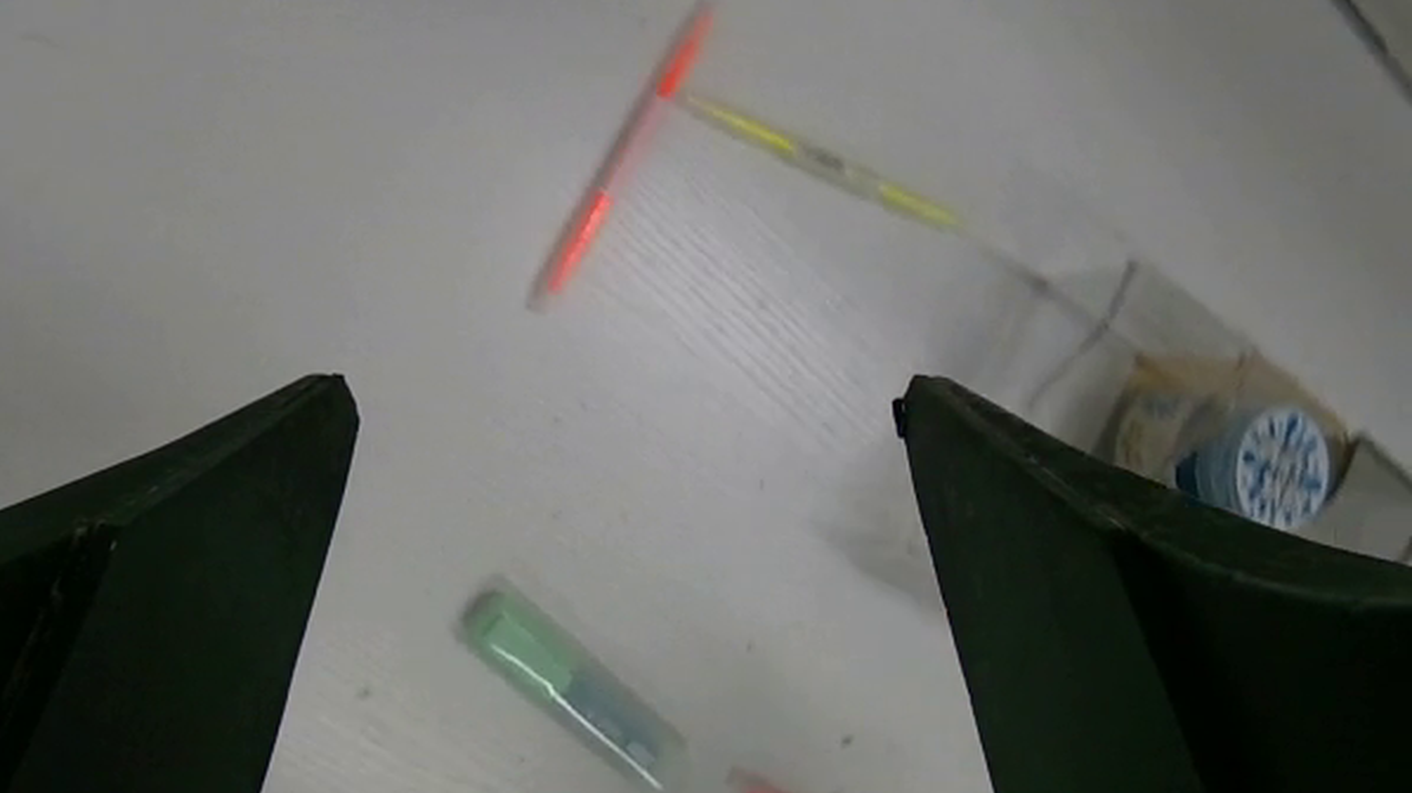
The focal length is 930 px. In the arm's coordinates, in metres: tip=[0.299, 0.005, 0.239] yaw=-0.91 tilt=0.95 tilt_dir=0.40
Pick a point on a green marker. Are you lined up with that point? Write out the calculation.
Green marker: pixel (506, 628)
Going straight down, the gripper lands at: (457, 347)
Offset right in the picture ≈ 0.019 m
Offset up in the picture ≈ -0.115 m
Picture right, in the arm's axes = (cos(yaw), sin(yaw)) = (cos(-0.91), sin(-0.91)) = (0.614, -0.790)
Picture up, in the arm's axes = (-sin(yaw), cos(yaw)) = (0.790, 0.614)
Move = offset right × picture right + offset up × picture up = 0.019 × (0.614, -0.790) + (-0.115) × (0.790, 0.614) = (-0.079, -0.086) m
Target = tip + move = (0.299, 0.005) + (-0.079, -0.086) = (0.220, -0.081) m
Length of the move = √((-0.079)² + (-0.086)²) = 0.117 m
Lined up (within 0.02 m)? 0.117 ≥ 0.02, so no
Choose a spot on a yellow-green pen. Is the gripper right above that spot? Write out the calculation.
Yellow-green pen: pixel (789, 149)
Going straight down, the gripper lands at: (457, 347)
Offset right in the picture ≈ 0.146 m
Offset up in the picture ≈ 0.084 m
Picture right, in the arm's axes = (cos(yaw), sin(yaw)) = (cos(-0.91), sin(-0.91)) = (0.614, -0.790)
Picture up, in the arm's axes = (-sin(yaw), cos(yaw)) = (0.790, 0.614)
Move = offset right × picture right + offset up × picture up = 0.146 × (0.614, -0.790) + 0.084 × (0.790, 0.614) = (0.156, -0.064) m
Target = tip + move = (0.299, 0.005) + (0.156, -0.064) = (0.455, -0.059) m
Length of the move = √(0.156² + (-0.064)²) = 0.169 m
Lined up (within 0.02 m)? 0.169 ≥ 0.02, so no
